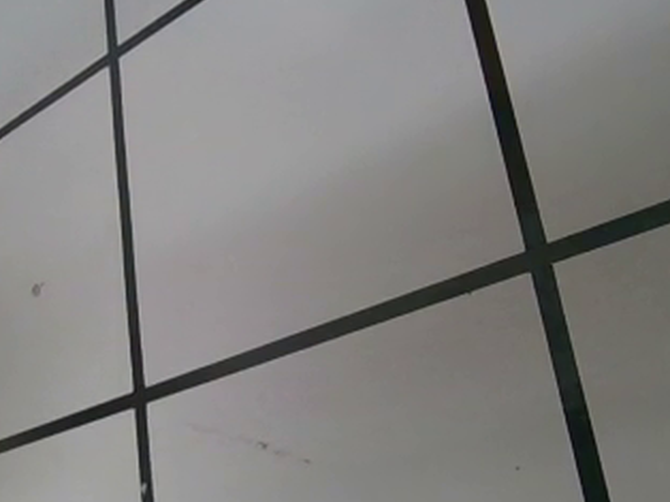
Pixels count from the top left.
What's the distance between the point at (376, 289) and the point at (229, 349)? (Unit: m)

Best guess: 0.039 metres.

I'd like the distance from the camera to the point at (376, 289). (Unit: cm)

Somewhere near 17.1 centimetres.

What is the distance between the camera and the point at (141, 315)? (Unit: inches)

I'd estimate 8.1 inches.

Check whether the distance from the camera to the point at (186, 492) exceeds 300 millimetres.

no

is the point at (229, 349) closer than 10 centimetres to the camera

no

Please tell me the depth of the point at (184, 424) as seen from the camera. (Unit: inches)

It's about 7.4 inches away.

